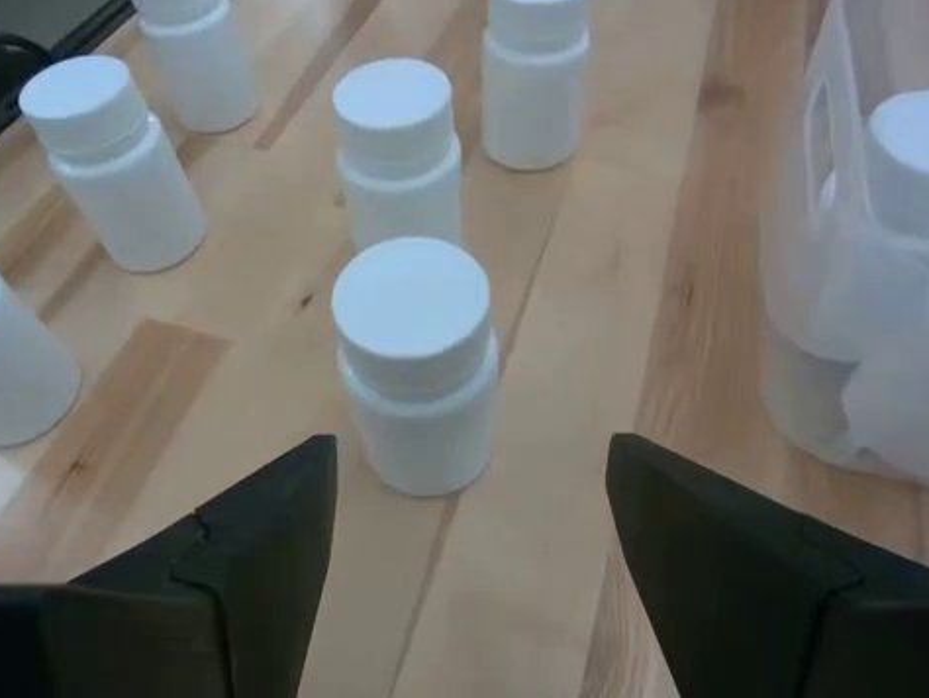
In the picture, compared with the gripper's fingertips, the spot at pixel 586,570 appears lower.
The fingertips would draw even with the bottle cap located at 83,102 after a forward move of 11.6 centimeters.
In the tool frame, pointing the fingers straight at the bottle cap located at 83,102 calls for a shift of 11.4 centimeters to the left and 5.8 centimeters up.
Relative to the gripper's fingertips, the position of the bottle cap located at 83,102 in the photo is higher.
